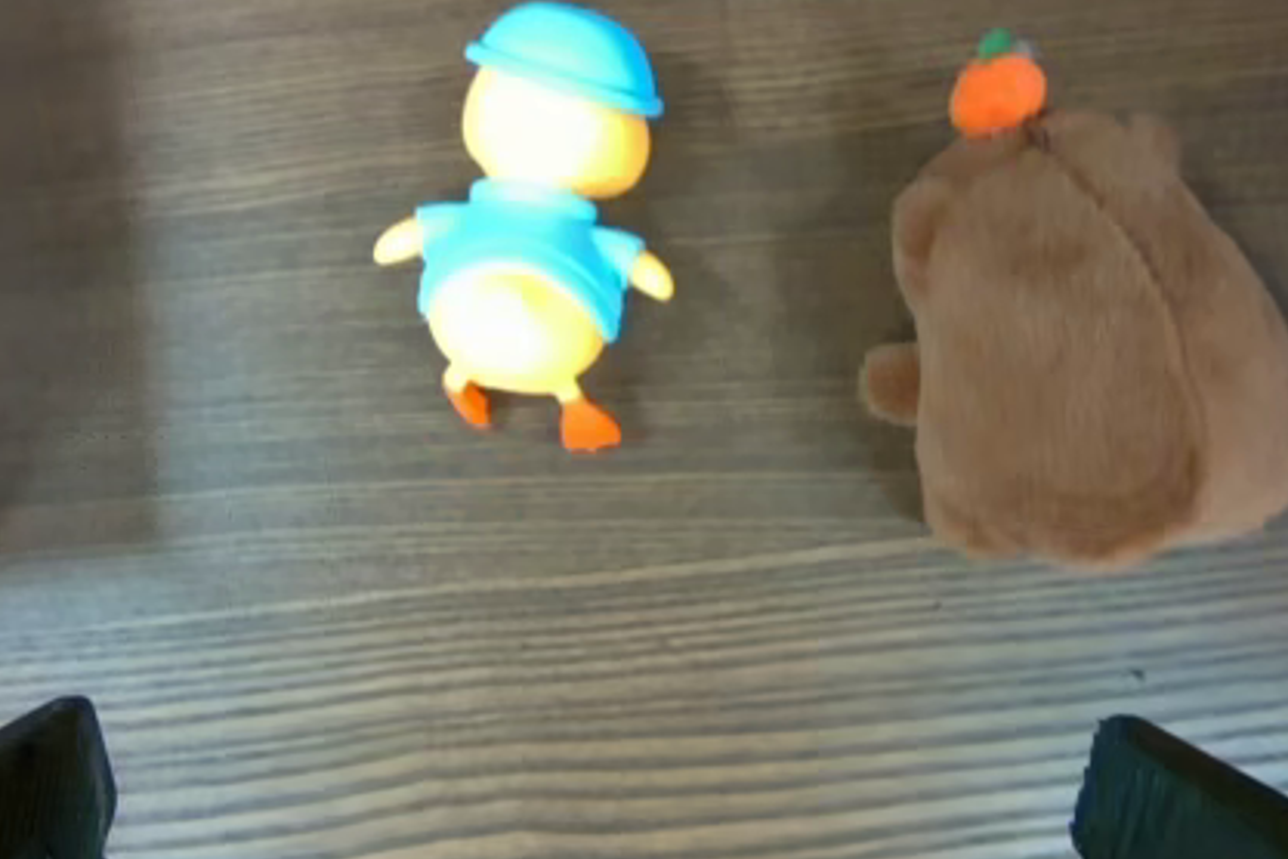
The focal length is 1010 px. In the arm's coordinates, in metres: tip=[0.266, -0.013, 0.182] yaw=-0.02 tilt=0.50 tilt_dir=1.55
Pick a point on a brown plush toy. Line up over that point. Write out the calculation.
Brown plush toy: pixel (1098, 390)
Spot straight below the gripper: (611, 556)
Error right in the picture ≈ 0.101 m
Error up in the picture ≈ 0.043 m
Picture right, in the arm's axes = (cos(yaw), sin(yaw)) = (cos(-0.02), sin(-0.02)) = (1.000, -0.020)
Picture up, in the arm's axes = (-sin(yaw), cos(yaw)) = (0.020, 1.000)
Move = error right · picture right + error up · picture up = 0.101 · (1.000, -0.020) + 0.043 · (0.020, 1.000) = (0.102, 0.041) m
Goal = tip + move = (0.266, -0.013) + (0.102, 0.041) = (0.368, 0.028) m
Distance to move = √(0.102² + 0.041²) = 0.110 m
Lined up to begin with (within 0.02 m)? 0.110 ≥ 0.02, so no
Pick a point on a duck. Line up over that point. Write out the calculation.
Duck: pixel (535, 273)
Spot straight below the gripper: (611, 556)
Error right in the picture ≈ -0.019 m
Error up in the picture ≈ 0.074 m
Picture right, in the arm's axes = (cos(yaw), sin(yaw)) = (cos(-0.02), sin(-0.02)) = (1.000, -0.020)
Picture up, in the arm's axes = (-sin(yaw), cos(yaw)) = (0.020, 1.000)
Move = error right · picture right + error up · picture up = -0.019 · (1.000, -0.020) + 0.074 · (0.020, 1.000) = (-0.018, 0.074) m
Goal = tip + move = (0.266, -0.013) + (-0.018, 0.074) = (0.248, 0.061) m
Distance to move = √((-0.018)² + 0.074²) = 0.076 m
Lined up to begin with (within 0.02 m)? 0.076 ≥ 0.02, so no
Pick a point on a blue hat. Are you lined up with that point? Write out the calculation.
Blue hat: pixel (554, 44)
Spot straight below the gripper: (611, 556)
Error right in the picture ≈ -0.017 m
Error up in the picture ≈ 0.133 m
Picture right, in the arm's axes = (cos(yaw), sin(yaw)) = (cos(-0.02), sin(-0.02)) = (1.000, -0.020)
Picture up, in the arm's axes = (-sin(yaw), cos(yaw)) = (0.020, 1.000)
Move = error right · picture right + error up · picture up = -0.017 · (1.000, -0.020) + 0.133 · (0.020, 1.000) = (-0.014, 0.133) m
Goal = tip + move = (0.266, -0.013) + (-0.014, 0.133) = (0.252, 0.120) m
Distance to move = √((-0.014)² + 0.133²) = 0.134 m
Lined up (within 0.02 m)? 0.134 ≥ 0.02, so no
